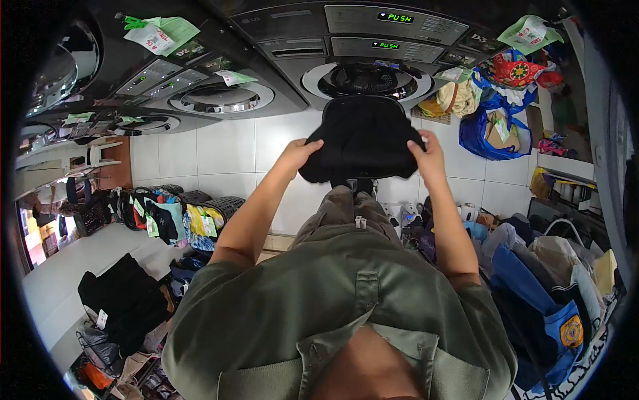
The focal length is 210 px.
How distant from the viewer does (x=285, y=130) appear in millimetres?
1260

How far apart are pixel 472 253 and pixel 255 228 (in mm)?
410

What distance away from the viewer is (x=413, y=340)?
14.9 centimetres

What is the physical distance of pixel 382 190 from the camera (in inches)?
53.11

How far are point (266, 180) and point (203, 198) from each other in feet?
4.223

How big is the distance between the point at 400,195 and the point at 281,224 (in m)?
0.882

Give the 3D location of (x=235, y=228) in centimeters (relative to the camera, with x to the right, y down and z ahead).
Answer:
(-16.3, 3.9, 33.7)

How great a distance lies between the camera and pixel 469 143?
1.100 m

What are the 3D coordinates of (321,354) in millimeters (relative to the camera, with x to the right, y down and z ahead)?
(-6, 127, 143)

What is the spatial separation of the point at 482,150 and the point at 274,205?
1292 mm

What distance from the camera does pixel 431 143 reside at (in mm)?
357

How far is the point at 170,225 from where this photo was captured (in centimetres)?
102.6

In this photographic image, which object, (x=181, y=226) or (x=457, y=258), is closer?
(x=457, y=258)

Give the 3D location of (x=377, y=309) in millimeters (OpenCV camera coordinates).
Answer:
(55, 116, 205)

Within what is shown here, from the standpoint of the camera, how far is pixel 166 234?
3.395 feet

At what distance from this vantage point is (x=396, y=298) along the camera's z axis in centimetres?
21.0

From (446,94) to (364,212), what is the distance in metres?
0.740

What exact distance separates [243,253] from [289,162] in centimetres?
19.4

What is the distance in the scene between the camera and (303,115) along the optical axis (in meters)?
1.210
